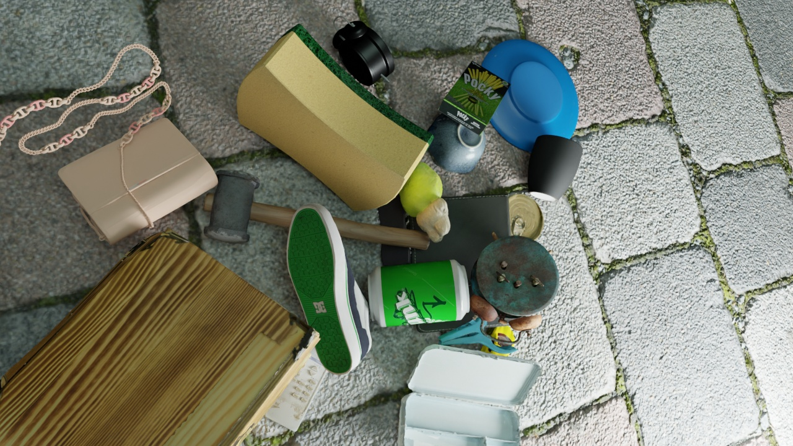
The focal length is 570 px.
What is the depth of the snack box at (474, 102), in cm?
95.5
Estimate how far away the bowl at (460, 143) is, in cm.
95.2
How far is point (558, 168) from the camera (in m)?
0.968
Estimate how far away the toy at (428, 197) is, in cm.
83.4
